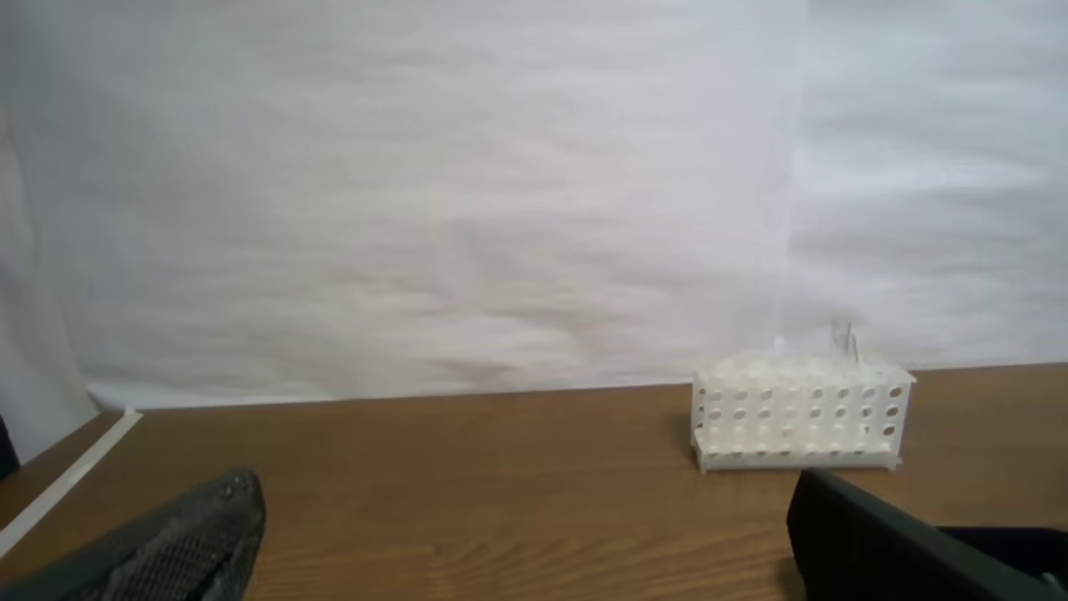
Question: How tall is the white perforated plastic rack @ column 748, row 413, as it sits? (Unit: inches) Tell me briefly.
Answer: The white perforated plastic rack @ column 748, row 413 rises 3.6 inches from the table.

